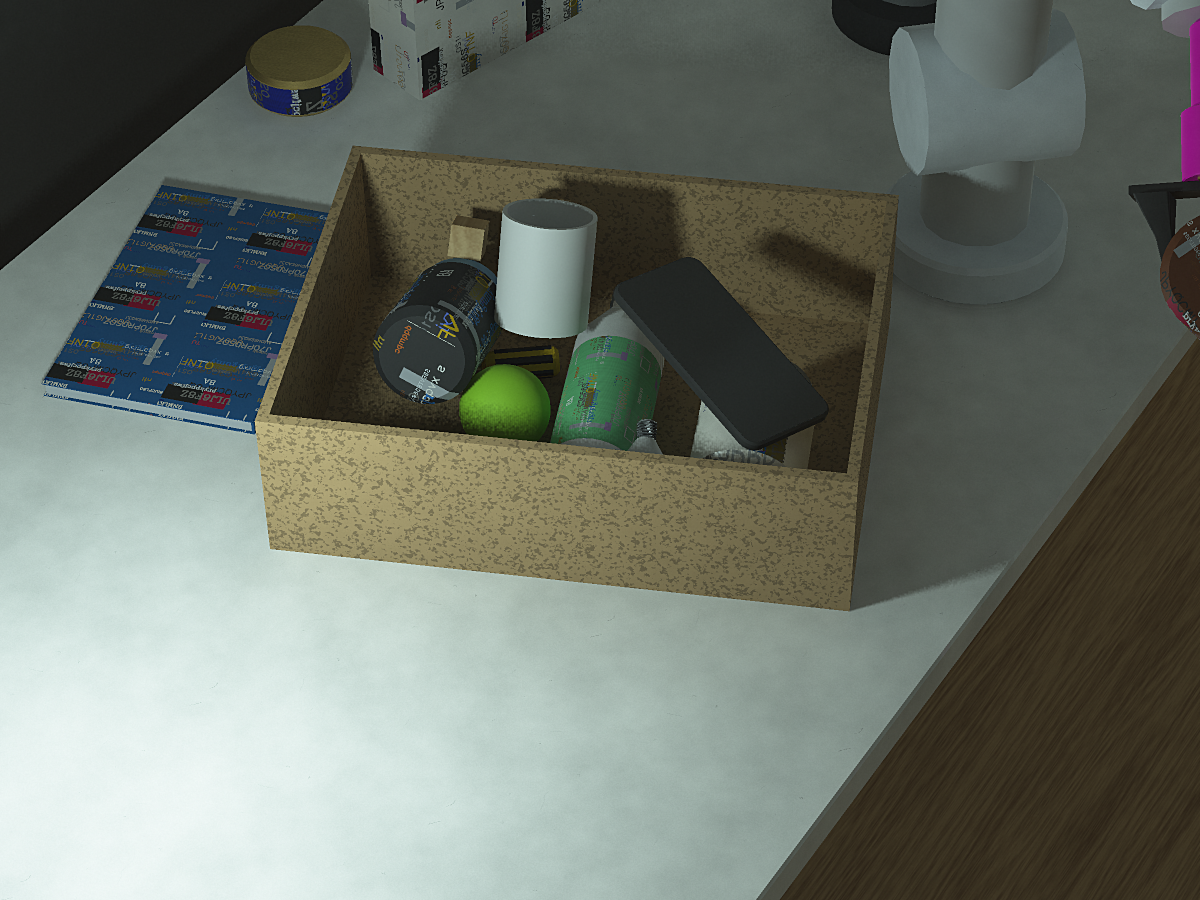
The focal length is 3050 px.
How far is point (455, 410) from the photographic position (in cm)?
219.9

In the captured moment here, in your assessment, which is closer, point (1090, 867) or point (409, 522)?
point (409, 522)

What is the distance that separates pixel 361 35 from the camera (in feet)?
8.330

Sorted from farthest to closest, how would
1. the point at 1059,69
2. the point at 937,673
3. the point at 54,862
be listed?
the point at 1059,69 > the point at 937,673 > the point at 54,862

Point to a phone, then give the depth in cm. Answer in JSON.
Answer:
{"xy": [721, 353], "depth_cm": 208.7}

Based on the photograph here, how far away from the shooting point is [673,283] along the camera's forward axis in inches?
83.43

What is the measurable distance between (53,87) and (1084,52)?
2.779ft

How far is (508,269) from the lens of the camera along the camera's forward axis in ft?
6.993

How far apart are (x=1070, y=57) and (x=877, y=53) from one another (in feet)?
1.146

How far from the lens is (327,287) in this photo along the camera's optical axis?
2.163 meters

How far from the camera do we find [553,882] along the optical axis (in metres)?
1.889

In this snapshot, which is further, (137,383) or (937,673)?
(137,383)

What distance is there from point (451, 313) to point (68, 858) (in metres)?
0.465

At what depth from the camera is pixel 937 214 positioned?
89.55 inches

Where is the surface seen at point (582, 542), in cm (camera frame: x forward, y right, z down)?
(204.9, -1.2, 6.2)

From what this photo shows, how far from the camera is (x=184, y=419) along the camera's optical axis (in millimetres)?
2198

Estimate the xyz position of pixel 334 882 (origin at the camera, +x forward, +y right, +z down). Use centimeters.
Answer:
(189.1, -16.4, 26.8)

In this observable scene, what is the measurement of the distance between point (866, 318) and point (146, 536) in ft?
1.819

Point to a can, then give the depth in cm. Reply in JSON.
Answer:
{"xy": [299, 71], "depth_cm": 244.5}
